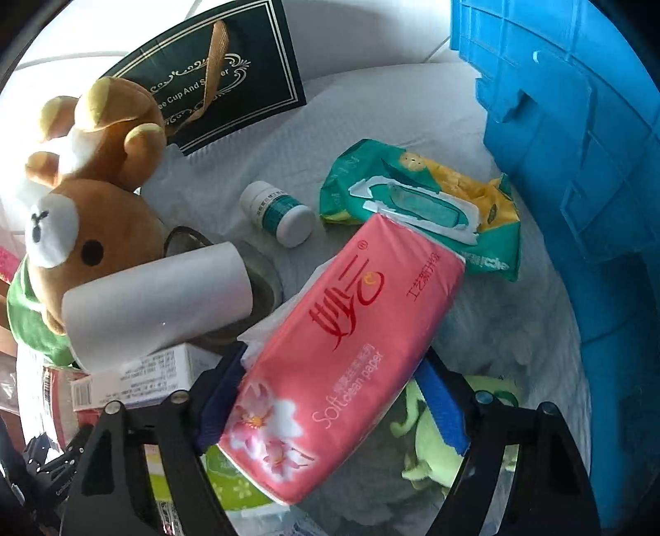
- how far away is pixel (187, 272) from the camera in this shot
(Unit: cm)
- 10.5 centimetres.
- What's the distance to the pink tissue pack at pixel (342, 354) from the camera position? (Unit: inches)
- 3.2 inches.
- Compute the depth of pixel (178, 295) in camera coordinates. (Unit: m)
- 0.100 metres.
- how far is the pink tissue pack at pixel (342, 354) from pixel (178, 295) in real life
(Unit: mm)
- 77 millimetres.
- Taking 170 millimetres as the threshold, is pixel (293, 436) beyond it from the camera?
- No.
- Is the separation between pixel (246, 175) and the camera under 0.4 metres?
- Yes.
